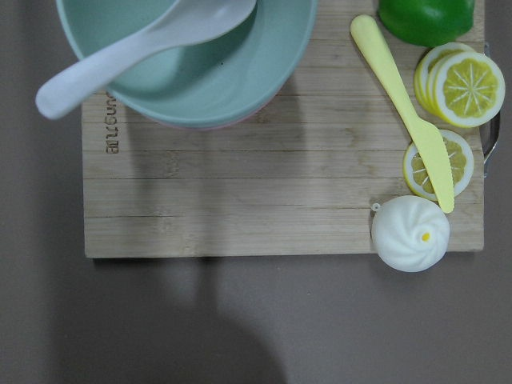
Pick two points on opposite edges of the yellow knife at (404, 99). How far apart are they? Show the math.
Real size ≈ 16.3 cm
Endpoints: (360, 15), (453, 194)
Size in pixels = √((453 - 360)² + (194 - 15)²) = 202 px
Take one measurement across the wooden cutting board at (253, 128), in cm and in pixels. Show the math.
Real size ≈ 26.0 cm
Endpoints: (82, 132), (402, 125)
Size in pixels = √((402 - 82)² + (132 - 125)²) = 320 px
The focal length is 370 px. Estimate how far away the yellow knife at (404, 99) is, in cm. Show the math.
Depth = focal length · real size / size in pixels = 370 · 16.3 / 202 = 29.9 cm
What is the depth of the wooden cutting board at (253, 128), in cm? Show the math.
Depth = focal length · real size / size in pixels = 370 · 26.0 / 320 = 30.1 cm
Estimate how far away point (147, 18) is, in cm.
24.0
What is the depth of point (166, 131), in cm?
29.8
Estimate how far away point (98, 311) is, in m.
0.313
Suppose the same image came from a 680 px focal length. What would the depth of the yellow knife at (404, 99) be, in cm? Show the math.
Depth = focal length · real size / size in pixels = 680 · 16.3 / 202 = 54.9 cm
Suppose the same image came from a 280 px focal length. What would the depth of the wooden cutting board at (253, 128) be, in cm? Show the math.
Depth = focal length · real size / size in pixels = 280 · 26.0 / 320 = 22.8 cm
